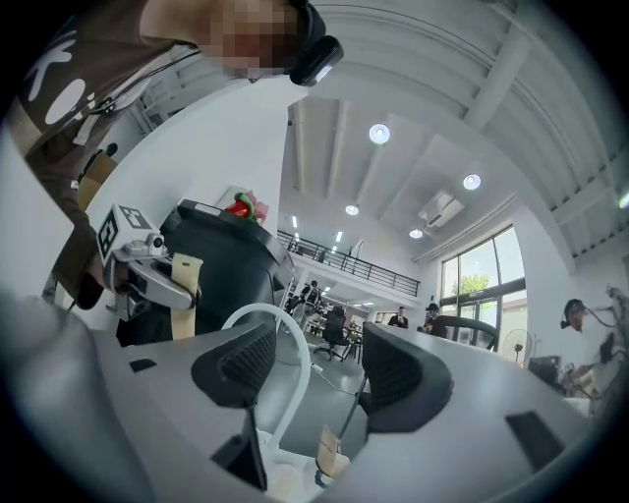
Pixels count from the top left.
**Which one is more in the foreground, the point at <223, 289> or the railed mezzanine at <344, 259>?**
The point at <223, 289>

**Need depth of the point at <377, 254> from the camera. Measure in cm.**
659.7 centimeters

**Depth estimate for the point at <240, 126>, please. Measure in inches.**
58.7 inches

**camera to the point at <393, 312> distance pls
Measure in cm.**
654.5 centimeters

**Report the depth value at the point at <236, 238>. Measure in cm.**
44.3 centimeters

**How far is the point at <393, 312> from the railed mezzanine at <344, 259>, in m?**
3.737 meters

